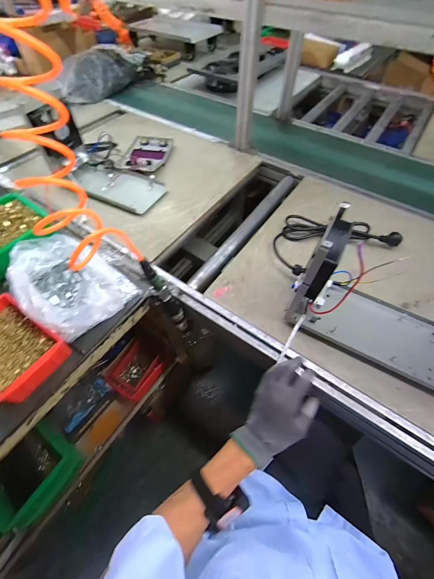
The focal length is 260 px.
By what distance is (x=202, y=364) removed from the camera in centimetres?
123.3

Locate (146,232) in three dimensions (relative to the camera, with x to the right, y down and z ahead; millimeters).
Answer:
(-210, -170, 764)

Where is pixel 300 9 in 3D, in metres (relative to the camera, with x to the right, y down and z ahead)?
(0.216, -0.721, 0.664)

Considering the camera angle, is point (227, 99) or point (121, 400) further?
point (227, 99)

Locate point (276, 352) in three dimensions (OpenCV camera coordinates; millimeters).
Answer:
(127, 134, 546)

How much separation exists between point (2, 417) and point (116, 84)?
1562 mm

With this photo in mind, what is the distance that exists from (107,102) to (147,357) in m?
1.299

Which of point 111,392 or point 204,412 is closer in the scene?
point 111,392

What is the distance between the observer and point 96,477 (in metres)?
1.046

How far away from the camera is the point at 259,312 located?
60.6 cm

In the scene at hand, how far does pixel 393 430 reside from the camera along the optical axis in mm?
470

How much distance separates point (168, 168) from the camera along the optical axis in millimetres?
888

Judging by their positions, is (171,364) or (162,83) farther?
(162,83)

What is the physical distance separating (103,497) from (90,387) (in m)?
0.553

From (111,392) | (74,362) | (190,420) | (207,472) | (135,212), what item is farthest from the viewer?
(190,420)

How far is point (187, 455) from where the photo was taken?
3.843 ft

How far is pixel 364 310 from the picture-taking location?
0.630 meters

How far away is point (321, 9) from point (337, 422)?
0.988 metres

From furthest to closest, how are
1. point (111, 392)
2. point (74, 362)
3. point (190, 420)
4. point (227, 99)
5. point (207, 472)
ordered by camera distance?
point (227, 99), point (190, 420), point (111, 392), point (74, 362), point (207, 472)

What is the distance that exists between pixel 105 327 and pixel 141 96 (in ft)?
4.471

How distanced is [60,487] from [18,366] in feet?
1.413

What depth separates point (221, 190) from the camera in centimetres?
83.9

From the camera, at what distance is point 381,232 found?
3.407 ft
